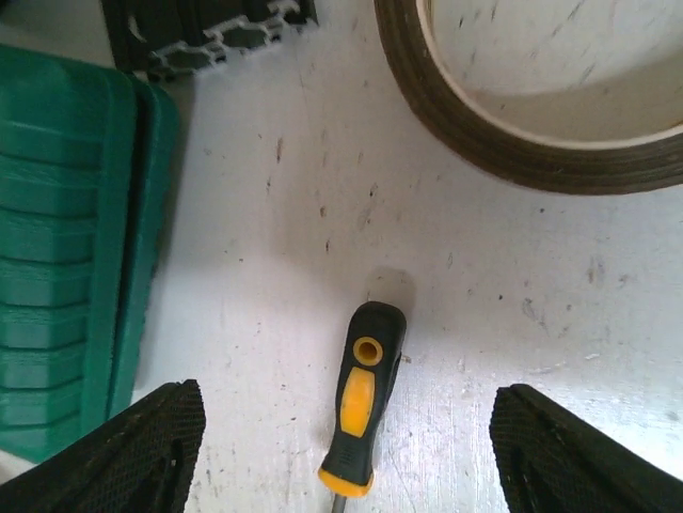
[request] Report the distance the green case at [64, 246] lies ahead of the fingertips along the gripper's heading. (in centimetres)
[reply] 3 centimetres
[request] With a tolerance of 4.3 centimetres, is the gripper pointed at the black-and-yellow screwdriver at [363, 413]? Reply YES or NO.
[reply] YES
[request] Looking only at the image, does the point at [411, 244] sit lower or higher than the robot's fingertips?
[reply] higher
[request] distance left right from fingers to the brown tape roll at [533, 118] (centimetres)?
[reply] 5 centimetres right
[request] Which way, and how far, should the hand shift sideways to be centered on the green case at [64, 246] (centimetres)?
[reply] 8 centimetres left
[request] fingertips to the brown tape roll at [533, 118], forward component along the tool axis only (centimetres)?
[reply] 4 centimetres
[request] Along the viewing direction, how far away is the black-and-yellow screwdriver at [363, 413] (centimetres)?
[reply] 12 centimetres
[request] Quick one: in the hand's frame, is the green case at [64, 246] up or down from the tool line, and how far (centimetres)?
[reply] 3 centimetres up
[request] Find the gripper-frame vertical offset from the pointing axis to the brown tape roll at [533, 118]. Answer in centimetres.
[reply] 6 centimetres up
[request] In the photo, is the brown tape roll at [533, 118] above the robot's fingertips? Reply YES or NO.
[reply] YES
